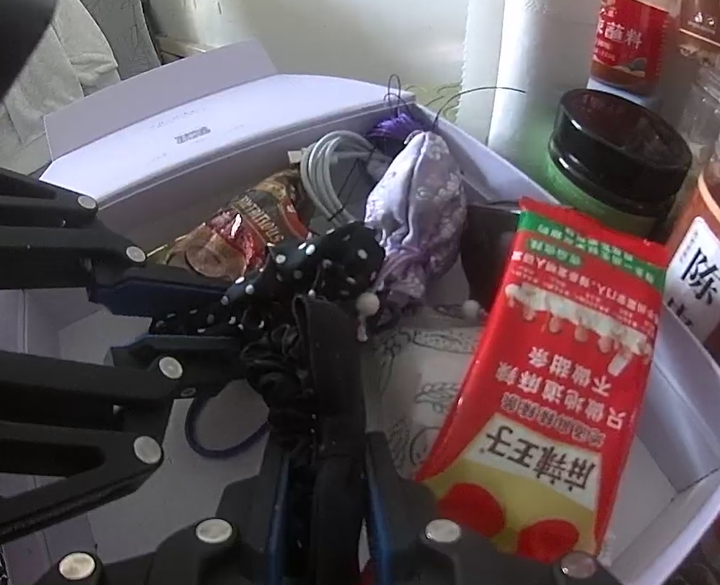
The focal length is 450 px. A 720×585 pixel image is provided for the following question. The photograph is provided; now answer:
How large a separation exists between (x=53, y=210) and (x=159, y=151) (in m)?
0.10

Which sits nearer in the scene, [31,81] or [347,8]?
[347,8]

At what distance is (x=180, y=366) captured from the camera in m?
0.12

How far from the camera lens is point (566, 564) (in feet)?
0.21

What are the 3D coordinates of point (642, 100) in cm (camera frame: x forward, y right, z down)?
(23.1, 18.5, -12.7)

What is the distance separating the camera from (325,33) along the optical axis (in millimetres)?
511

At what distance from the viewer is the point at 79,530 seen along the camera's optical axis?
5.14 inches

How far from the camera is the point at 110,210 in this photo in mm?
179

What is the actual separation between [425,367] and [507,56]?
0.18 meters

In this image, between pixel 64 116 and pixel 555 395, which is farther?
pixel 64 116

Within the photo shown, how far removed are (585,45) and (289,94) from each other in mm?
182

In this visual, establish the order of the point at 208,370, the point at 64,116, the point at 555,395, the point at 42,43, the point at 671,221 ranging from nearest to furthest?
the point at 555,395 < the point at 208,370 < the point at 671,221 < the point at 64,116 < the point at 42,43

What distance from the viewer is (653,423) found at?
14.8cm

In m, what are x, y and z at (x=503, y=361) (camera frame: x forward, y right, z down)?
(0.116, 0.039, 0.018)

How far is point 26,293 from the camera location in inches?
6.77

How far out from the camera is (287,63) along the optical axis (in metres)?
0.61

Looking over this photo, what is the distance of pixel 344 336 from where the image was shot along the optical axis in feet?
0.38

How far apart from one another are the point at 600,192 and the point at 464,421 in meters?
0.14

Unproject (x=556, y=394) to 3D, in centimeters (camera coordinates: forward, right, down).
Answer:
(11.2, 5.4, 2.7)

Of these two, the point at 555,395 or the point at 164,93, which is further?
the point at 164,93

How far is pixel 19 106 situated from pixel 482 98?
0.75m

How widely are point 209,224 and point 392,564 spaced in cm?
15.6

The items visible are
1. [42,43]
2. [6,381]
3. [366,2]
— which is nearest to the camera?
[6,381]
